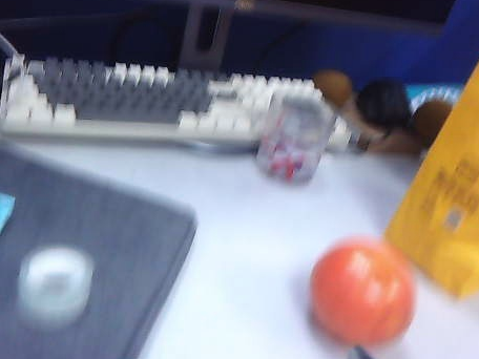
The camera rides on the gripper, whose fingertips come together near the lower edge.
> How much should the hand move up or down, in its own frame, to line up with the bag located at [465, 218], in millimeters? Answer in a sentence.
It's 166 millimetres down.
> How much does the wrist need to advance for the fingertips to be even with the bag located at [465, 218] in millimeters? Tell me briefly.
The bag: 279 millimetres.
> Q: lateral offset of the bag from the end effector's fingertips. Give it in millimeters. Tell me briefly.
Estimate: 230 millimetres to the right.
